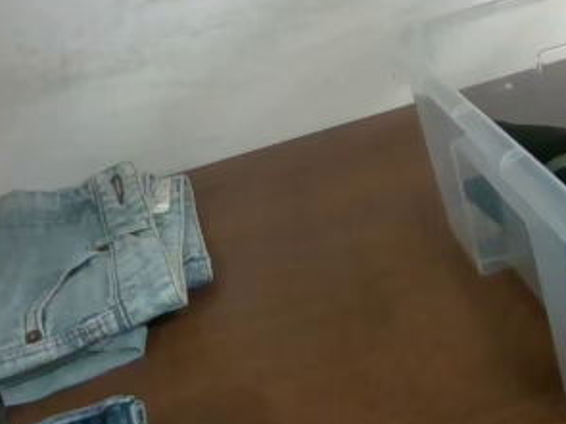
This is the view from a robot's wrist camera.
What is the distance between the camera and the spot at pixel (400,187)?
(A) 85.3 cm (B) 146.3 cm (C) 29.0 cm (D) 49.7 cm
D
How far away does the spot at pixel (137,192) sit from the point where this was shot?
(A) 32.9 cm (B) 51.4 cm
B
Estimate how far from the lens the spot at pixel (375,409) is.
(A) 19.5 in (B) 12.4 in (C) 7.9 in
B
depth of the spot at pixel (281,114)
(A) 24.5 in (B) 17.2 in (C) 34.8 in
A
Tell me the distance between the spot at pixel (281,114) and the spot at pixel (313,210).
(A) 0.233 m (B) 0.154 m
B
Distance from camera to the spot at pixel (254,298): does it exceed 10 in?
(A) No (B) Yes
B
